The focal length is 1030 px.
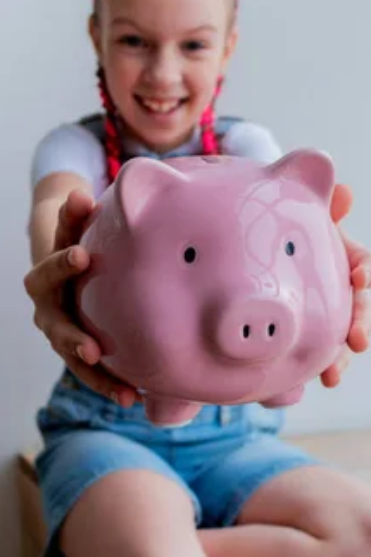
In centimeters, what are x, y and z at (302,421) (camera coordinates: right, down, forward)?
(17, 20, 144)

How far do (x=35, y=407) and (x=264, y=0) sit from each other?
61cm

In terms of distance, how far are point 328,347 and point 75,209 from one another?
0.60 ft

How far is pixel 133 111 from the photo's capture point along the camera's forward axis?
0.93 metres

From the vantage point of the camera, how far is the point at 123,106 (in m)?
0.93

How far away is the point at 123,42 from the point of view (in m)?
0.88

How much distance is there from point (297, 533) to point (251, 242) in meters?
0.42

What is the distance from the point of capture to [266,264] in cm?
56

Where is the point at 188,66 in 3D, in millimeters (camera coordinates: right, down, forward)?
(3, -181, 881)

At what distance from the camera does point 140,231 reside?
1.91 ft

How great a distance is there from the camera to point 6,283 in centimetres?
129

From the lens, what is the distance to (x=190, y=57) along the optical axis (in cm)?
88

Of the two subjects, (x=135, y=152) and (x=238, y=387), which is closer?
(x=238, y=387)

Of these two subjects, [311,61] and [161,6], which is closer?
[161,6]

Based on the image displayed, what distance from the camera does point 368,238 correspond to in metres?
1.44

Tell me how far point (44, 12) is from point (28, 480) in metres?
0.57

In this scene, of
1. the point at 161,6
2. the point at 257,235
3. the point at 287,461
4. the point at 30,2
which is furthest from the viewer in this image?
the point at 30,2

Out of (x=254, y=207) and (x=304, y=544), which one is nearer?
(x=254, y=207)

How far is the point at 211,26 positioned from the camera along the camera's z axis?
34.2 inches

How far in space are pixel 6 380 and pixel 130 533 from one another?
50cm

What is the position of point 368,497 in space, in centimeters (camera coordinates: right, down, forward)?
(17, 20, 93)

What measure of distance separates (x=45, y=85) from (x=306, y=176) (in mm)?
748

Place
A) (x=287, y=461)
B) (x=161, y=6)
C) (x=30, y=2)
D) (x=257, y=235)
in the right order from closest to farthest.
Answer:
(x=257, y=235) < (x=161, y=6) < (x=287, y=461) < (x=30, y=2)
